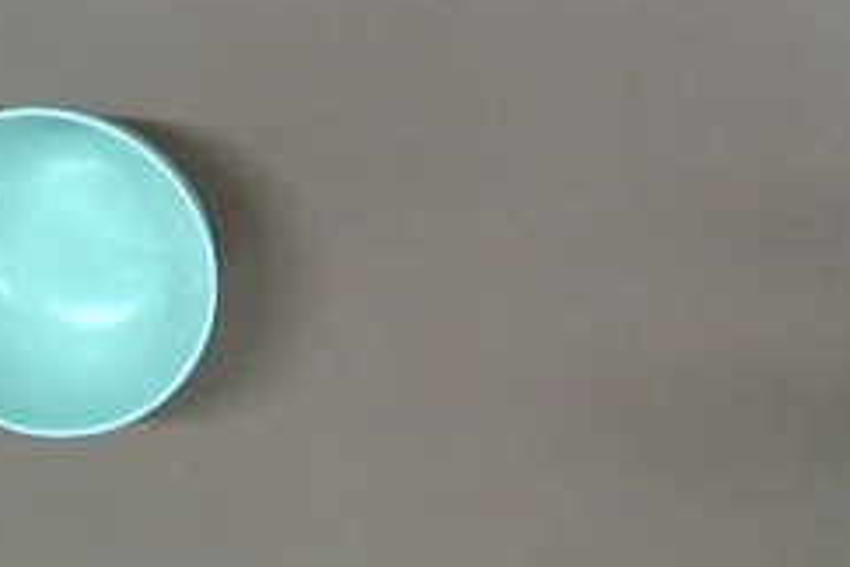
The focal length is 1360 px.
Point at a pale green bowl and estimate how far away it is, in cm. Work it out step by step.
Pixel: (47, 250)
Edge pixels: (47, 110), (47, 435)
Apparent span = 435 − 110 = 325 px
Physical span ≈ 13.4 cm
Distance = focal length × physical span / apparent span = 1360 × 13.4 / 325 = 56.1 cm
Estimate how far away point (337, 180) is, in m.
0.574
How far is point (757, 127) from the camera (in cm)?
56.4
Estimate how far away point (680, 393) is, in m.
0.590
